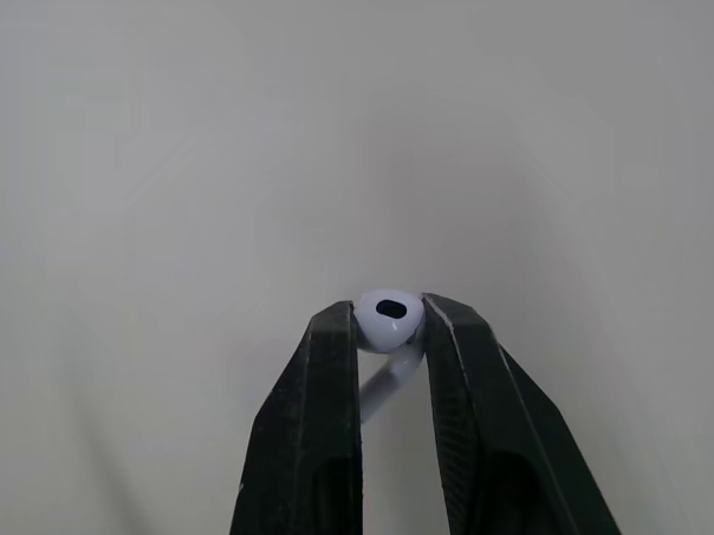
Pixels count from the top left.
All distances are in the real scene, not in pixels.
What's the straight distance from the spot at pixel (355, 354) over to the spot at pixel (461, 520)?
~1.2 inches
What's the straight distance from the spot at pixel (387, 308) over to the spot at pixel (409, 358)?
~0.5 inches
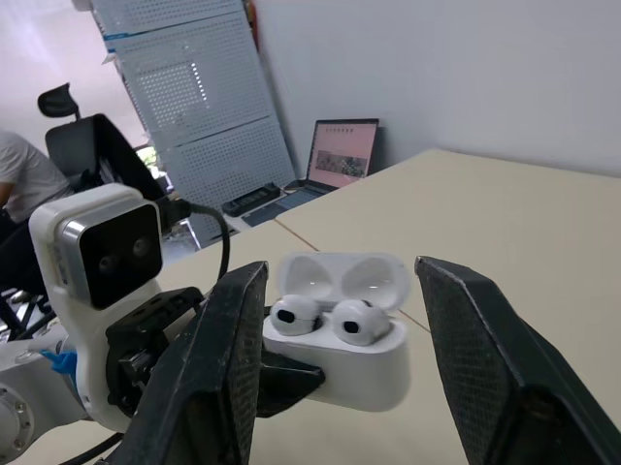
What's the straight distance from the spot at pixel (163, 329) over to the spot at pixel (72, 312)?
~1.6 inches
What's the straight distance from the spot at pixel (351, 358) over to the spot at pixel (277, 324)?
~1.3 inches
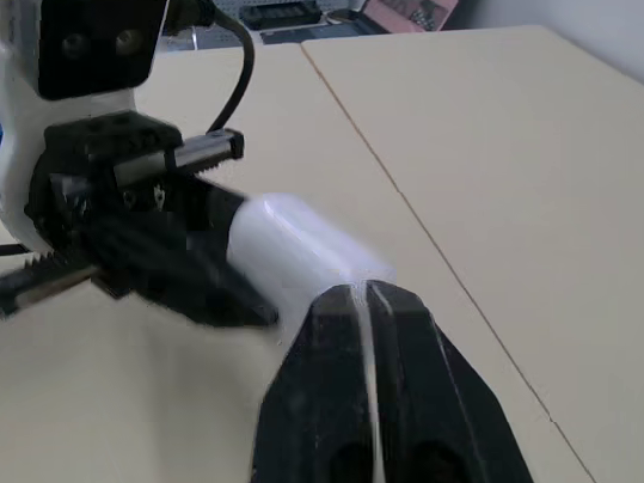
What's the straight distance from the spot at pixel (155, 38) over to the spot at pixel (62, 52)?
~1.2 inches
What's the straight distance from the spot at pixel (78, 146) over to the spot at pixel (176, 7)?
~2.4 inches
